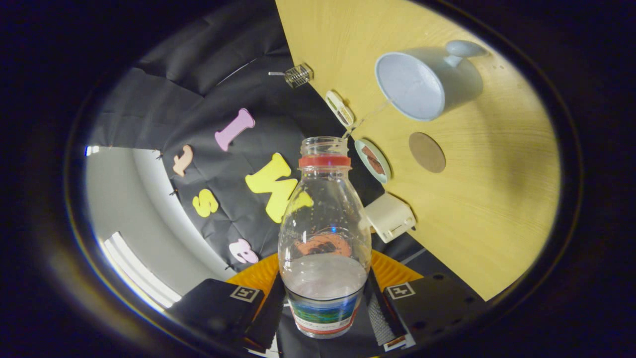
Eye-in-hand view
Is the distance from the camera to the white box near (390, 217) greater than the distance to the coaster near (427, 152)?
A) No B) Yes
B
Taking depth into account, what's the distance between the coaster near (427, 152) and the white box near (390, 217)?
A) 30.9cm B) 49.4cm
A
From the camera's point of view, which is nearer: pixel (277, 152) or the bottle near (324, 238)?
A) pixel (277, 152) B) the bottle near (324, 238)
B
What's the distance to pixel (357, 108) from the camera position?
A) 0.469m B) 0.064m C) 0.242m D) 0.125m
A
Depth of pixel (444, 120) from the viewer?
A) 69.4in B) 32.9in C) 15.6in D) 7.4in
D
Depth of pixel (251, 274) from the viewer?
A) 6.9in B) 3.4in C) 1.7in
B
